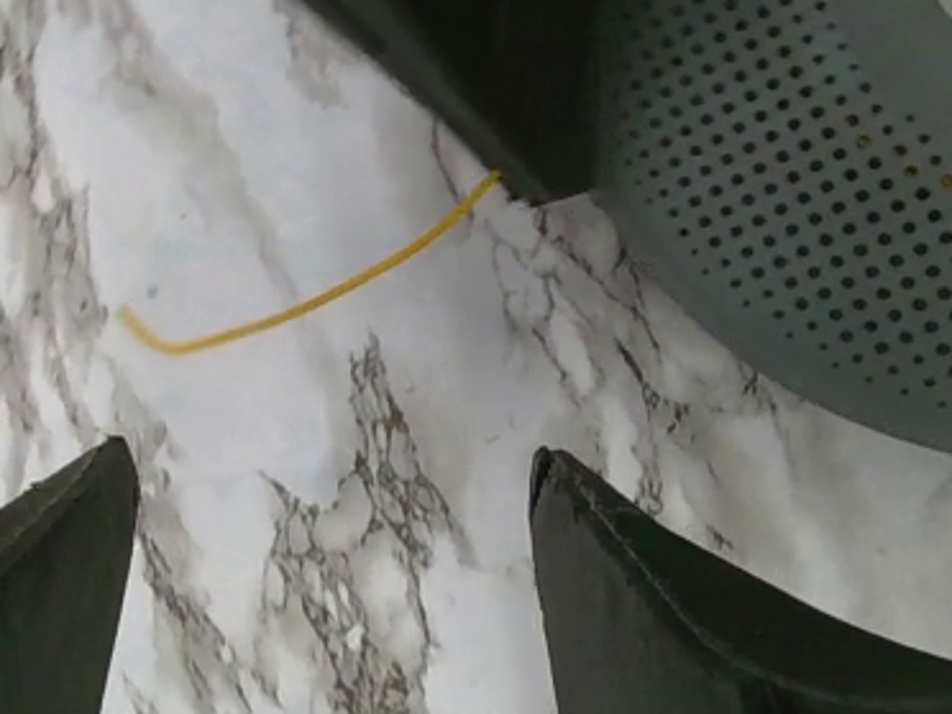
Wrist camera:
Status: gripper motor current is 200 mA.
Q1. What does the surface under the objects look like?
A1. White marble with grey veins

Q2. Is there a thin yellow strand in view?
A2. Yes, a thin yellow strand is in view.

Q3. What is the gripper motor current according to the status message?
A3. 200 mA

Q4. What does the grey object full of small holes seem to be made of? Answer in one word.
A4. Plastic

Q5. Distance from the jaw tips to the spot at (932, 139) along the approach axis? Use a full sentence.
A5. Measured along the approach axis, the fingertips are short of the spot at (932, 139) by 6.8 cm.

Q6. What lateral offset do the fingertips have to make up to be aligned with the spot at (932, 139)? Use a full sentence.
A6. The lateral move that lines the hand up with the spot at (932, 139) is 11.0 cm right.

